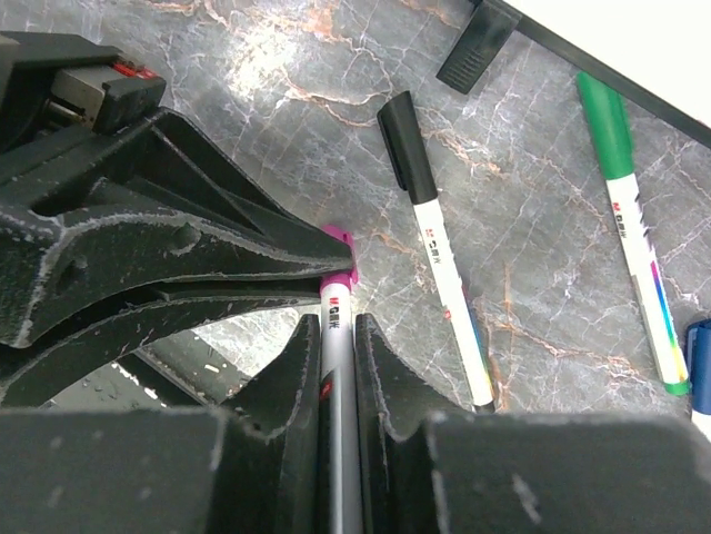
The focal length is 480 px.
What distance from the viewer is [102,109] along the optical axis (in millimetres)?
107

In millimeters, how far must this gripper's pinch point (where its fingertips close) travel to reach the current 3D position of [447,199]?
77

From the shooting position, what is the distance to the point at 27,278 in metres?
0.068

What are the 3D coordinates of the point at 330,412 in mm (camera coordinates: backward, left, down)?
(-103, 5, 31)

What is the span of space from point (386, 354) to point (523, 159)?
4.71 inches

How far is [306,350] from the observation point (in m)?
0.109

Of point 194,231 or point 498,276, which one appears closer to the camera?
point 194,231

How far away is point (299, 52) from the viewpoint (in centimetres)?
18.3

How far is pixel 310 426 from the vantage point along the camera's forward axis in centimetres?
7.1

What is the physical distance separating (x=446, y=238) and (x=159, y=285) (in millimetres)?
113

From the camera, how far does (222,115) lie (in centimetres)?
19.0

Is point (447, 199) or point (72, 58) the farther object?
point (447, 199)

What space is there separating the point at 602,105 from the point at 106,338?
17.8 centimetres

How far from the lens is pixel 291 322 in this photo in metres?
0.214

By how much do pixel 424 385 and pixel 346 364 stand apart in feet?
0.111

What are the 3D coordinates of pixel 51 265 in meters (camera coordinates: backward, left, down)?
(-0.069, 0.045, 0.000)

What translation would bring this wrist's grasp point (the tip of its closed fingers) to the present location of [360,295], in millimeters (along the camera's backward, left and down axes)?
(-60, -7, -5)

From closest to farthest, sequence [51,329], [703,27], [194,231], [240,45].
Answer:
[51,329]
[194,231]
[703,27]
[240,45]

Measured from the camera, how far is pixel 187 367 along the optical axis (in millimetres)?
241

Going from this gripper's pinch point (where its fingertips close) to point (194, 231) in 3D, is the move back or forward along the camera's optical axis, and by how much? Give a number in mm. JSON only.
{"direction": "back", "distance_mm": 40}

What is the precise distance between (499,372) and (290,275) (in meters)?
0.118

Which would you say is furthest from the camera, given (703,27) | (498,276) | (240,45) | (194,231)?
(498,276)

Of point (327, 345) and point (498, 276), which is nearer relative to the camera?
point (327, 345)

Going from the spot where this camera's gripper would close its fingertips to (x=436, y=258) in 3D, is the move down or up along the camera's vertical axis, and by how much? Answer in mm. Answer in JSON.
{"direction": "up", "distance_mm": 21}

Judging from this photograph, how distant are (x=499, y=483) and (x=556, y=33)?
0.536 feet

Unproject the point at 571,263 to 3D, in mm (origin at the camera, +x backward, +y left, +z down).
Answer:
(-202, -90, -2)

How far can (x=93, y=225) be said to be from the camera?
0.077m
